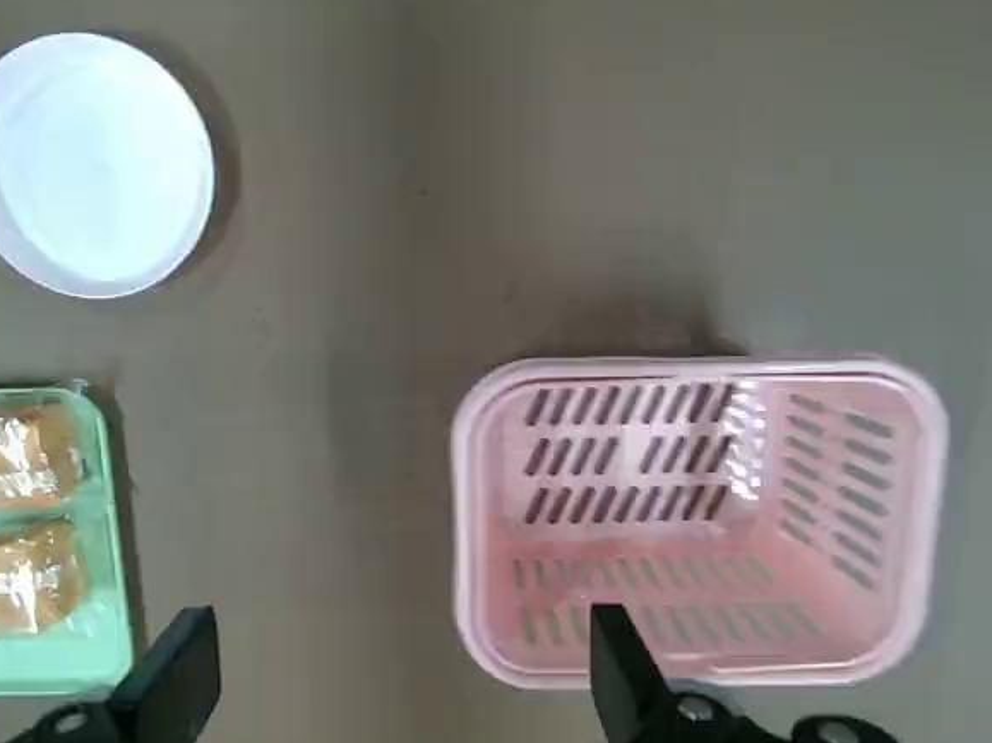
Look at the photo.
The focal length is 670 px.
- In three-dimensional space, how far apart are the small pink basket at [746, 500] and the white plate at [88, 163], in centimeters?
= 57.6
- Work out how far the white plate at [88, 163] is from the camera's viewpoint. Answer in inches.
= 19.3
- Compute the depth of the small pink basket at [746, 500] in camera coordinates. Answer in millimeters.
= 539
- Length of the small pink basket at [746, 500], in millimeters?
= 282
